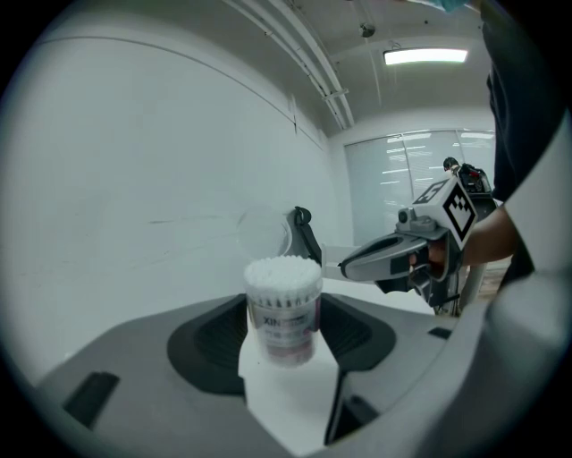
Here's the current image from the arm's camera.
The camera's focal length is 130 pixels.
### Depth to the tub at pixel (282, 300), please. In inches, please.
Approx. 2.6 in.

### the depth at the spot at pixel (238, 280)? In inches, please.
Approx. 29.1 in.

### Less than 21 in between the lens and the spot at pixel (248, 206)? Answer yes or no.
No.

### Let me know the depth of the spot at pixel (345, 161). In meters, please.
Approx. 2.354 m.

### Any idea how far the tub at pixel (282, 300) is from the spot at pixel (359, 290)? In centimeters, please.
Approx. 47.1 cm.

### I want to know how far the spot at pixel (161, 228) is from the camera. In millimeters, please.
Approx. 436 mm.

